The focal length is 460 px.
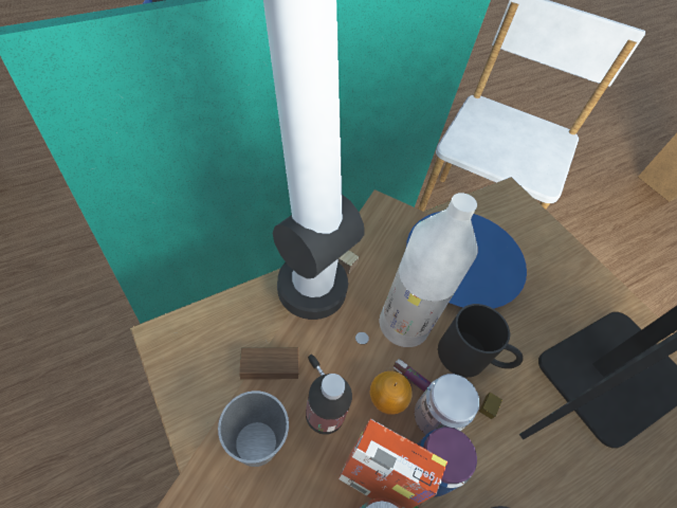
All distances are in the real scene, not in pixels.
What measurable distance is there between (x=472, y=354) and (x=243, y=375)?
0.345 meters

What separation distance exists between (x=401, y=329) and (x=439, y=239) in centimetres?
21.1

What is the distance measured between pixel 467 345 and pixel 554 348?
21.1 cm

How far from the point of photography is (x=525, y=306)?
844 mm

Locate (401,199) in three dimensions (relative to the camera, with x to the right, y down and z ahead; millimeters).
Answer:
(189, -163, 1375)

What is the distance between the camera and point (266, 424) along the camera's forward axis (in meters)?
0.664

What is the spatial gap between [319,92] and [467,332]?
1.625 feet

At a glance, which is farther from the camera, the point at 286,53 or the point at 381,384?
the point at 381,384

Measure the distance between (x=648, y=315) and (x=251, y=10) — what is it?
876mm

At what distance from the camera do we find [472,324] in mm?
766

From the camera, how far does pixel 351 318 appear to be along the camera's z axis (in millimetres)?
788

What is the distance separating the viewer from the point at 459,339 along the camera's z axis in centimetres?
68.6

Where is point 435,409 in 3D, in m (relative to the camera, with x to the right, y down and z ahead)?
(0.131, 0.210, 0.622)

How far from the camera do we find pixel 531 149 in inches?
65.38

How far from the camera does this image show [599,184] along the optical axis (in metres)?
2.291

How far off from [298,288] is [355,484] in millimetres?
305

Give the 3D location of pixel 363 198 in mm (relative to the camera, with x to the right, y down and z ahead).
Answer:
(68, -153, 1263)

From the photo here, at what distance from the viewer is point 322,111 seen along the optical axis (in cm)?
50.2

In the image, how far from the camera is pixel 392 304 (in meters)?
0.706
